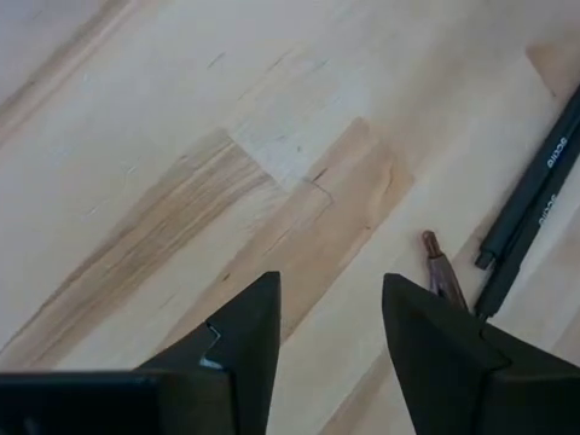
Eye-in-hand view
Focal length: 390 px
Prompt: Can you tell me whether the pens at pixel (x=539, y=178) or the spot at pixel (x=67, y=104) is closer to the camera?
Response: It looks like the spot at pixel (x=67, y=104) is nearer.

Prompt: The spot at pixel (x=291, y=372) to the pens at pixel (x=539, y=178), how far? Measure in cm.
Response: roughly 16.7 cm

Prompt: Is the spot at pixel (x=413, y=139) farther from the camera than the spot at pixel (x=61, y=35), or is it the other way around?
Response: The spot at pixel (x=413, y=139) is more distant.

Prompt: Looking at this photo, what's the depth of the spot at pixel (x=291, y=372)? Measure in cm.
Response: 18.1 cm from the camera.

Prompt: I need to know which is nearer the camera, the spot at pixel (x=514, y=112) or the spot at pixel (x=276, y=228).
Response: It's the spot at pixel (x=276, y=228).

